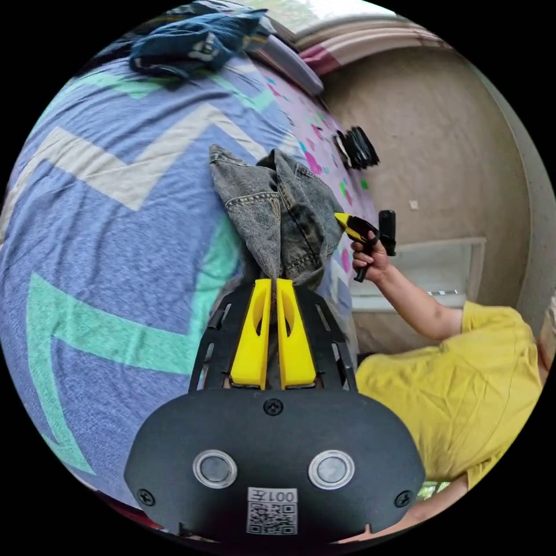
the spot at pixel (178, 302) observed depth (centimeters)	19.5
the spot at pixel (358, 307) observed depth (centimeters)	263.9
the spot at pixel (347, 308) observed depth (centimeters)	66.5
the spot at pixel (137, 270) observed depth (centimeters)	15.5
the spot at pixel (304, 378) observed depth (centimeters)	6.2
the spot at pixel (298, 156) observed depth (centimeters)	47.3
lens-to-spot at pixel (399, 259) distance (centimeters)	170.6
